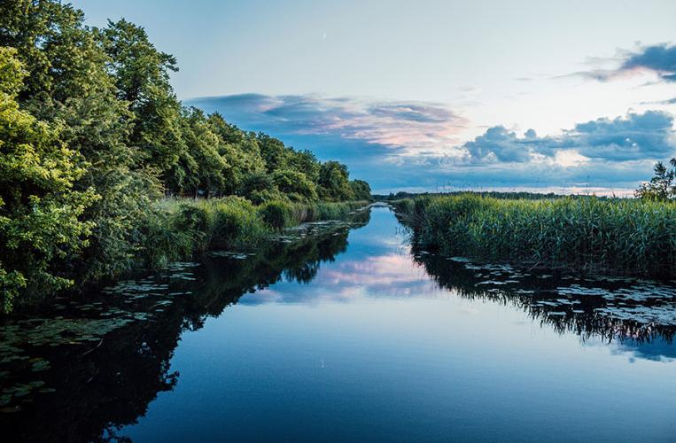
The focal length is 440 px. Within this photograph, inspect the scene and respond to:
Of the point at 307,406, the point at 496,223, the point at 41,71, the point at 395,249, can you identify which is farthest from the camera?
the point at 395,249

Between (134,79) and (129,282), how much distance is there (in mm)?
21907

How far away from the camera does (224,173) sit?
4575cm

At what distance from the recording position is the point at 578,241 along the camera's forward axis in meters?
14.4

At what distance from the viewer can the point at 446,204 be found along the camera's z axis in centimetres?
2164

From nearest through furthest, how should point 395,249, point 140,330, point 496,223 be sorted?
point 140,330 → point 496,223 → point 395,249

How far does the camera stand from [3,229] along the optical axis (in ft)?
22.6

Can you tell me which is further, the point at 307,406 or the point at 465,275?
the point at 465,275

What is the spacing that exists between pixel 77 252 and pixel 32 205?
206 cm

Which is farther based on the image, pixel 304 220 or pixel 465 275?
pixel 304 220

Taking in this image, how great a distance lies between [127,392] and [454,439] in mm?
3841

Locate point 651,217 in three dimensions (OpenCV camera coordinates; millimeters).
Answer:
(9342, -119, 13227)

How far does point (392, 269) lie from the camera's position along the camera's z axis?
661 inches

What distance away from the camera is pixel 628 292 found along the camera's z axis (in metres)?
10.8

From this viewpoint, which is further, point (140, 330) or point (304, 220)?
point (304, 220)

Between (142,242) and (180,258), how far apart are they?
2644 millimetres

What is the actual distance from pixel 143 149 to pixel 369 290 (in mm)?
22177

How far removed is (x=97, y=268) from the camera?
9898 millimetres

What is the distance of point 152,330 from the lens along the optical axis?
7844 millimetres

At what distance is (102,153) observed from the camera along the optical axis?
9.81m

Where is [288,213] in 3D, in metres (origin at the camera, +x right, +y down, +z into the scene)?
(-3.40, -0.52, 30.44)

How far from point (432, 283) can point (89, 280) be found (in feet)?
30.9

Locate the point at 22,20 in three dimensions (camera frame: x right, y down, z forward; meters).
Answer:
(-8.29, -5.27, 11.67)
